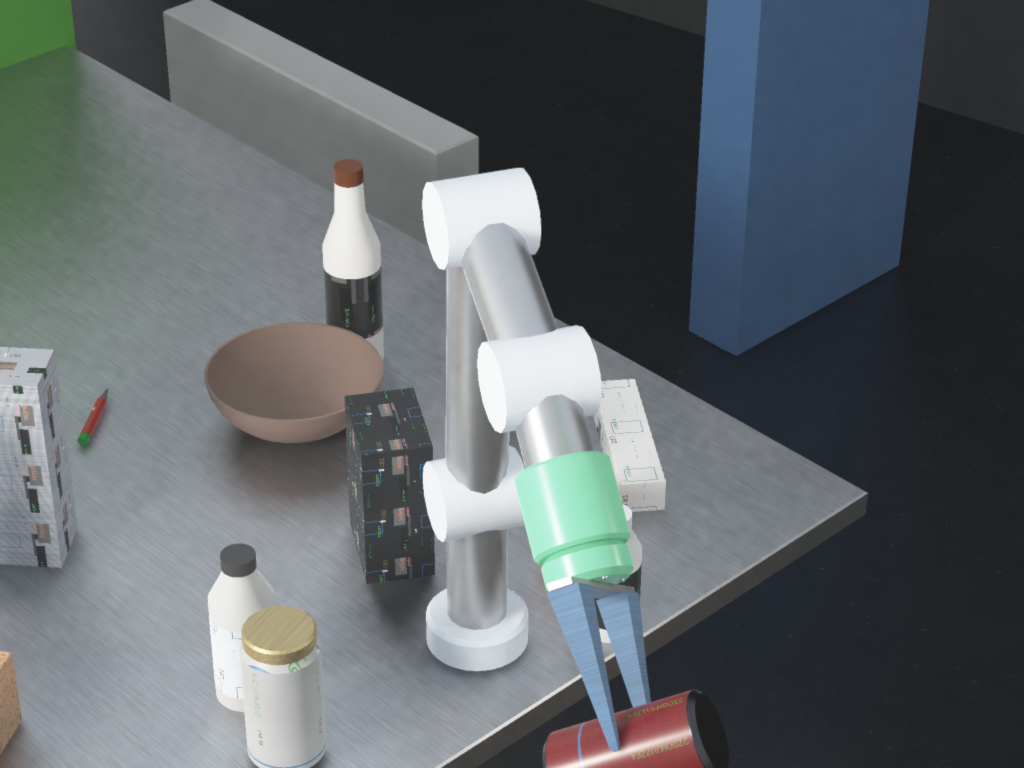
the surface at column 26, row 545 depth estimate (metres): 2.13
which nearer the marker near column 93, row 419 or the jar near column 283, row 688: jar
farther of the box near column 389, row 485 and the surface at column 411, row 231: surface at column 411, row 231
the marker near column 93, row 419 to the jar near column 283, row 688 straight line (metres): 0.57
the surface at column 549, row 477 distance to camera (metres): 1.67
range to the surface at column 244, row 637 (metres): 1.85
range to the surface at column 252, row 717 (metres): 1.88
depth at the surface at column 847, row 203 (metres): 3.78
